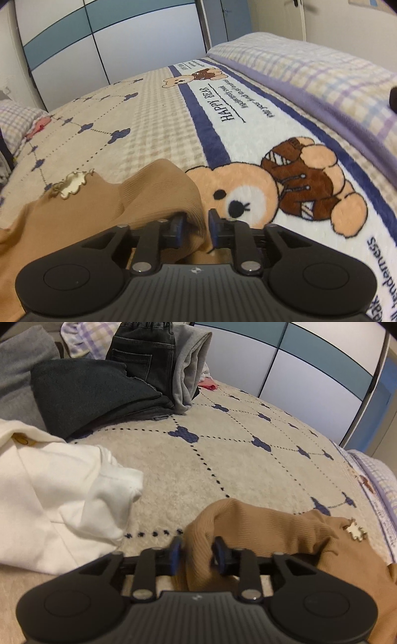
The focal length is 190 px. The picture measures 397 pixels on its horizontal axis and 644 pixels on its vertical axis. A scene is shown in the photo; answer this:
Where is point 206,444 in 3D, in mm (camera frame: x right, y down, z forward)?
(18, -102, 351)

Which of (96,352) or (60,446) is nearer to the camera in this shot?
(60,446)

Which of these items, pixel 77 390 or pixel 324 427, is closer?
pixel 77 390

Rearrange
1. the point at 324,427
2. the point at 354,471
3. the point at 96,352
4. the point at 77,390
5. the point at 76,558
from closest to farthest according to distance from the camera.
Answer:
the point at 76,558 → the point at 77,390 → the point at 96,352 → the point at 354,471 → the point at 324,427

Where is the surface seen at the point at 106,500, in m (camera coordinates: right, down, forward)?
(-0.071, 0.003, 0.132)

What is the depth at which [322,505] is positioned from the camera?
32.0 cm

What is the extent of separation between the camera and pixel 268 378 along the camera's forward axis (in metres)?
1.210

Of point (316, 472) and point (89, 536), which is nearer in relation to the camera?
point (89, 536)

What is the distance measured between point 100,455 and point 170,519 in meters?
0.105

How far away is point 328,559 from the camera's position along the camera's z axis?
0.148 meters

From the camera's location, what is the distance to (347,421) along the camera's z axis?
1.119 metres

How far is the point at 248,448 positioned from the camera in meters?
0.393

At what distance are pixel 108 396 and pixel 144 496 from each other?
211mm

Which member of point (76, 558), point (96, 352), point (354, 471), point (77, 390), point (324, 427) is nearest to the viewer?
point (76, 558)

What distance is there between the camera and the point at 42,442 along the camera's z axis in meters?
0.132

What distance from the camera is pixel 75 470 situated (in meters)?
0.145

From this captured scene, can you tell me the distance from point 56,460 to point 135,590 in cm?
14.4

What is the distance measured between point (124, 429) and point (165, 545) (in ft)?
0.776

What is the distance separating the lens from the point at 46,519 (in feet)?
0.391

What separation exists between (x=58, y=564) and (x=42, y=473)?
78 millimetres

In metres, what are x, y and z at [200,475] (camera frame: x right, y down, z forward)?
(0.005, -0.031, 0.270)

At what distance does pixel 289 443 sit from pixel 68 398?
58.5cm

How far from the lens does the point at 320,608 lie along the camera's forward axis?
0.045 metres
